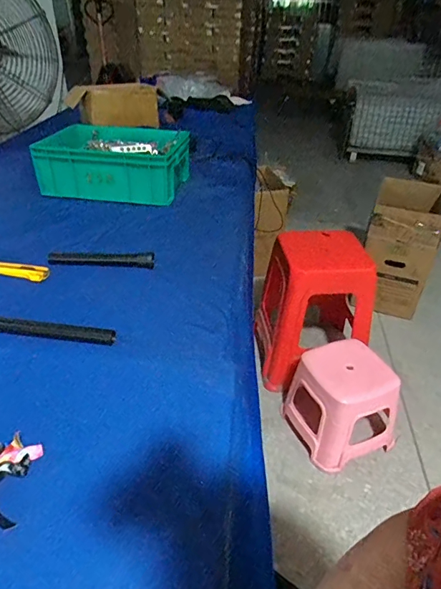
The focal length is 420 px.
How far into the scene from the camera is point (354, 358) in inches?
52.67

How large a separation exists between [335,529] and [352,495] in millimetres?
147

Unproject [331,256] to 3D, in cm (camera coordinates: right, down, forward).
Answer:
(36.2, -12.4, 135.5)

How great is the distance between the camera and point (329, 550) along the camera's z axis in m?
1.109

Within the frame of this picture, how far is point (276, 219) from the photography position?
5.924 ft

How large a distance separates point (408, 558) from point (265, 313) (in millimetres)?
1196

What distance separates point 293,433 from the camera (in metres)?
1.405

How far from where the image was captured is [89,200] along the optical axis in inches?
46.93

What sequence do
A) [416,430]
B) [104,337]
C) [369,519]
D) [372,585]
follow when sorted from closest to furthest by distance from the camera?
[372,585] < [104,337] < [369,519] < [416,430]

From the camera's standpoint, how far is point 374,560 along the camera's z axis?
34.2cm

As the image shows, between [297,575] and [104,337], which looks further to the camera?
[297,575]

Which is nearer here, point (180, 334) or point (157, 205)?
point (180, 334)

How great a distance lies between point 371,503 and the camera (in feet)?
4.052

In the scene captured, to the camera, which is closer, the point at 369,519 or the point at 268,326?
the point at 369,519

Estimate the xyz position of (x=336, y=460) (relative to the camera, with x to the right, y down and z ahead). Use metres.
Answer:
(0.366, 0.525, 1.321)

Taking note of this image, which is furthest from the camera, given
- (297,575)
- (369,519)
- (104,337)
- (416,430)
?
(416,430)

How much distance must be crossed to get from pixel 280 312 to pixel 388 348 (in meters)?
0.469

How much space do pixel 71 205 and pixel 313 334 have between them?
1.167 m

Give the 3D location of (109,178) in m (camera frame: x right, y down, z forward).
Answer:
(-0.317, -0.332, 1.189)

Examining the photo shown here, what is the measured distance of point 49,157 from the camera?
1186 millimetres

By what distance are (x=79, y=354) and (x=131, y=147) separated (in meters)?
0.774

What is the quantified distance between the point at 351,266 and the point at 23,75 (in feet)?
4.431

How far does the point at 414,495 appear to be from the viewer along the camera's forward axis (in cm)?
128.2
